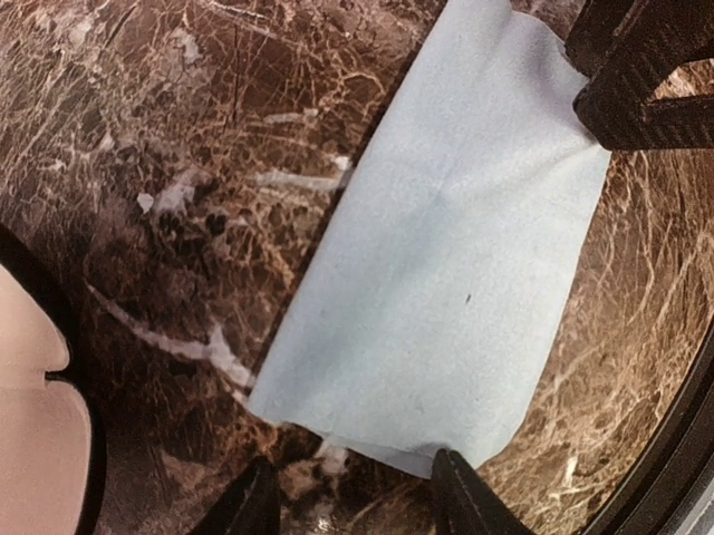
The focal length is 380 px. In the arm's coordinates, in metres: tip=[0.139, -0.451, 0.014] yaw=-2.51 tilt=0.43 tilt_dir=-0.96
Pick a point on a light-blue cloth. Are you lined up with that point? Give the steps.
Light-blue cloth: at (413, 344)
Going straight down, the gripper lands at: (356, 467)
Error right in the picture ≈ 0.015 m
Error up in the picture ≈ 0.035 m
Picture right, in the arm's axes = (cos(yaw), sin(yaw)) = (cos(-2.51), sin(-2.51)) = (-0.807, -0.590)
Picture up, in the arm's axes = (-sin(yaw), cos(yaw)) = (0.590, -0.807)
Move = error right * picture right + error up * picture up = 0.015 * (-0.807, -0.590) + 0.035 * (0.590, -0.807) = (0.009, -0.037) m
Target = tip + move = (0.139, -0.451) + (0.009, -0.037) = (0.148, -0.488) m
Length of the move = sqrt(0.009^2 + (-0.037)^2) = 0.038 m
Lined up (within 0.02 m)? 0.038 >= 0.02, so no
